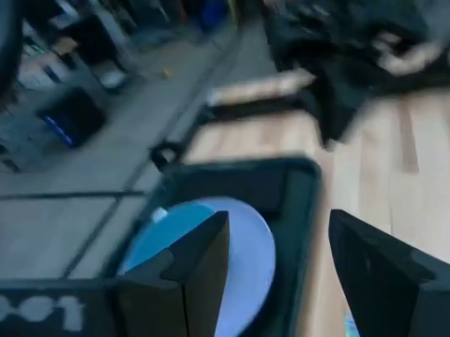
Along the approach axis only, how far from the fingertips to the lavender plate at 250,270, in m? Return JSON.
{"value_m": 0.255}

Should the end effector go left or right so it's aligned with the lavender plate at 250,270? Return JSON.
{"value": "left"}

